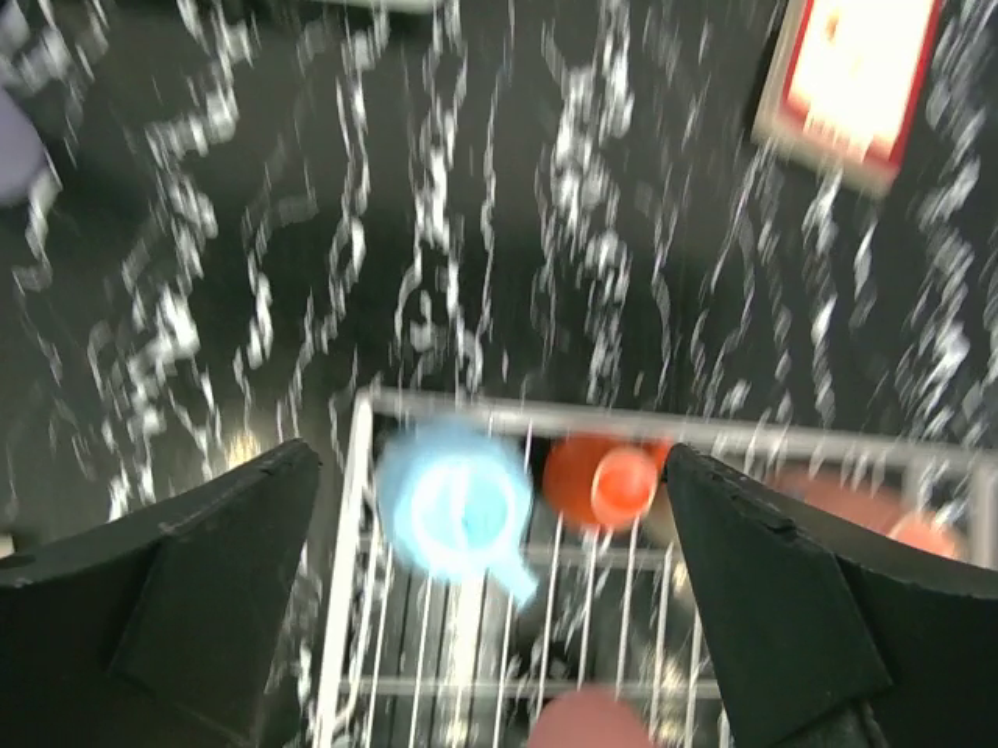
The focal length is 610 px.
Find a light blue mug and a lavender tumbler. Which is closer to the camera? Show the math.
Light blue mug: pixel (452, 486), depth ≈ 26.8 cm
Lavender tumbler: pixel (19, 179), depth ≈ 37.5 cm
Depths: 26.8 < 37.5
Closer to the camera: light blue mug
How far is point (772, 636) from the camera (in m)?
0.095
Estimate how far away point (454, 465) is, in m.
0.268
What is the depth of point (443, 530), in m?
0.266
